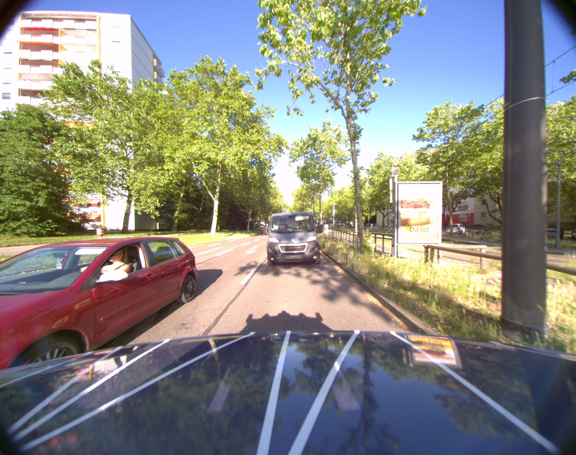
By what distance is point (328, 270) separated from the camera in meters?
7.33

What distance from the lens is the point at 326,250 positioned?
430 inches

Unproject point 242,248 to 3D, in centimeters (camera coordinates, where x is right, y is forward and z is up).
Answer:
(-368, 1606, -151)

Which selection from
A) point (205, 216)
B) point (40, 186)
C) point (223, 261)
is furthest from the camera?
point (205, 216)

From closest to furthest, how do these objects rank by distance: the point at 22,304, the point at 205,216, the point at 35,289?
the point at 22,304 < the point at 35,289 < the point at 205,216

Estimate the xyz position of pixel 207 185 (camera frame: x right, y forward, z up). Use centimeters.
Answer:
(-1183, 2930, 640)

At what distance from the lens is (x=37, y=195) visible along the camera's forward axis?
15142 mm

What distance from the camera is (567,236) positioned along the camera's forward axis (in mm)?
20853

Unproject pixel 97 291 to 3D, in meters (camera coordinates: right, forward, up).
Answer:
(-2.22, 2.34, -0.71)

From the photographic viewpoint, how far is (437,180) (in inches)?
1261

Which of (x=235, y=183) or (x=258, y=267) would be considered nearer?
(x=258, y=267)

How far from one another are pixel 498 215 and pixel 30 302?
5363 centimetres

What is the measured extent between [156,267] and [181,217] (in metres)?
37.5

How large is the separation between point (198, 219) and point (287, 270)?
3716 cm

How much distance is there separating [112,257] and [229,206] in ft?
166

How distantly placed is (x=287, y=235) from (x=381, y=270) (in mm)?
3682

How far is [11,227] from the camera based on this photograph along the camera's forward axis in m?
13.9

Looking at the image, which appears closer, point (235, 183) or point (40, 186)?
point (40, 186)

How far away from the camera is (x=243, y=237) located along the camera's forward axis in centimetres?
3079

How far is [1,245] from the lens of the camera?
12311mm

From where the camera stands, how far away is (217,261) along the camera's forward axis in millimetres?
10483

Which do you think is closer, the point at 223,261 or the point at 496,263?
the point at 496,263

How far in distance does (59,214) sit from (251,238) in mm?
18904
